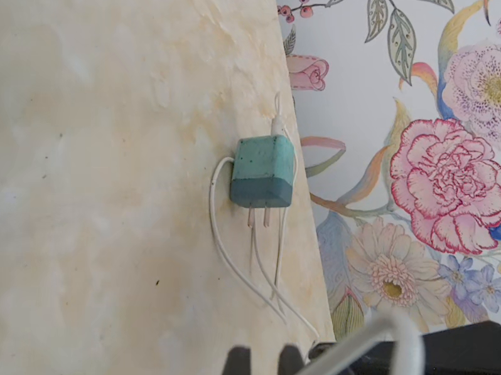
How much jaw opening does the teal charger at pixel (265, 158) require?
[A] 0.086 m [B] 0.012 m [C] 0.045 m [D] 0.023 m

[C]

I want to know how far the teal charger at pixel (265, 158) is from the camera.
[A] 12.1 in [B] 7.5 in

[A]

